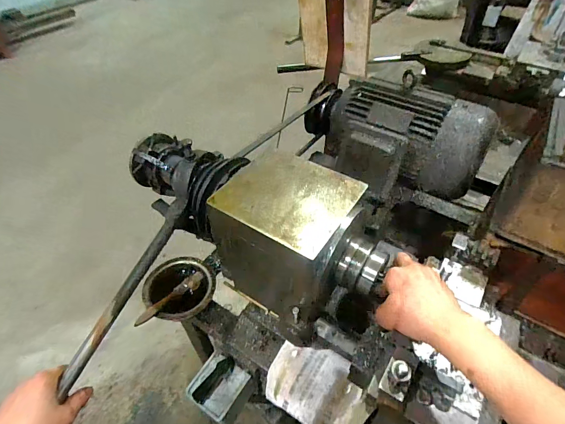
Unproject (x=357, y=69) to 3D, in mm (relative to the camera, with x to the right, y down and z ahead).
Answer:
(204, -390, 915)

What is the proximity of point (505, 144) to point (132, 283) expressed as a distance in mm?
1154

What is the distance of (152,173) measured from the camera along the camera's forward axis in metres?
0.605

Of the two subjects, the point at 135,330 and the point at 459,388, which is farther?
the point at 135,330

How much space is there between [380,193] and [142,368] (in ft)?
3.966

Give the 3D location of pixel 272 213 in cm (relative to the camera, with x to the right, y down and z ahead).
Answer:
(-1.3, 0.2, 44.0)

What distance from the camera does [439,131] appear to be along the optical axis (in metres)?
0.625

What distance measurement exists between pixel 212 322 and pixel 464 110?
0.632 m

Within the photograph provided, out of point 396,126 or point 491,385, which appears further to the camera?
point 396,126

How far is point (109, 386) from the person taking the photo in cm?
125.8

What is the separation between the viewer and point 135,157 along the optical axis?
0.590 meters

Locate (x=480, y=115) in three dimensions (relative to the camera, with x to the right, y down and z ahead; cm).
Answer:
(36.3, -17.6, 61.5)

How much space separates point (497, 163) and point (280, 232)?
2.813ft

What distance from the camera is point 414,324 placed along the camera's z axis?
13.68 inches

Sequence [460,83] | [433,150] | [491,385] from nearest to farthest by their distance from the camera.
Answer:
[491,385], [433,150], [460,83]

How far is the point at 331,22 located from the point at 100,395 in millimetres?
1461

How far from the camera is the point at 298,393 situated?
568 millimetres

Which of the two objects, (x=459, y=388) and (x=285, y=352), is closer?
(x=459, y=388)

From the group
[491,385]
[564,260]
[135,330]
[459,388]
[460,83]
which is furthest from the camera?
[135,330]

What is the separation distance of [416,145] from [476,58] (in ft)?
2.523

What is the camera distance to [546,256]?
0.530m

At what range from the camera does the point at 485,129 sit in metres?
0.605

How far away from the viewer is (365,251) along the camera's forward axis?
0.452m
